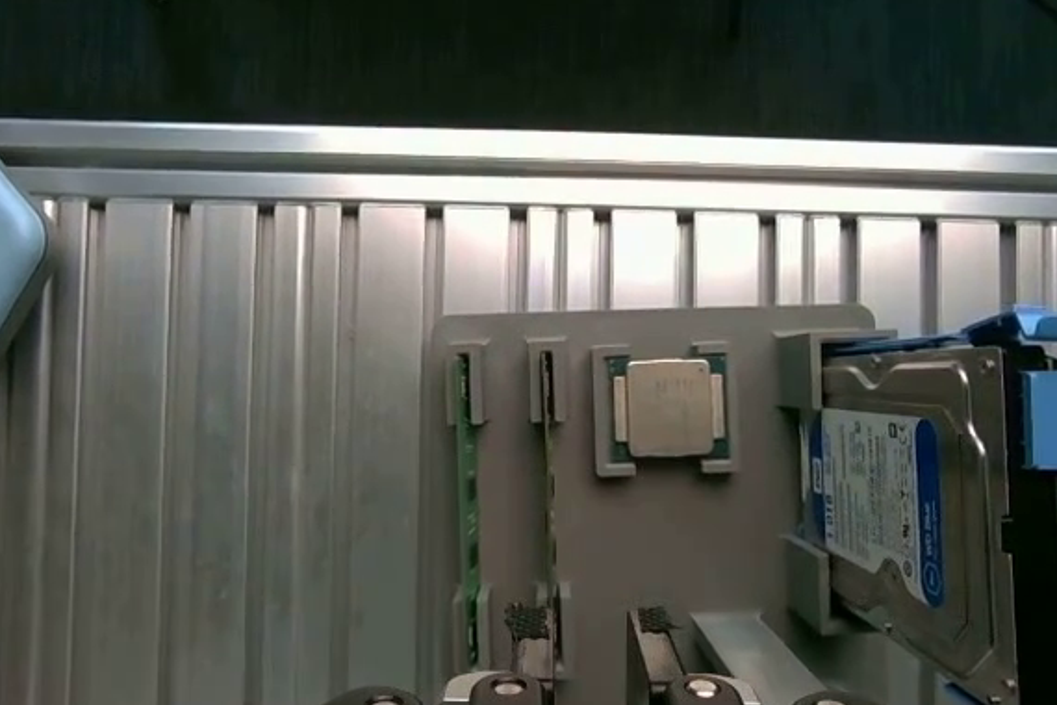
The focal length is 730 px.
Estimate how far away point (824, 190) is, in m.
0.354
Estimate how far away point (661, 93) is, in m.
1.230
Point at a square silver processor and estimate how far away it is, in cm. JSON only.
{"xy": [670, 392], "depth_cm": 32.4}
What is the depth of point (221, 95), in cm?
119.2
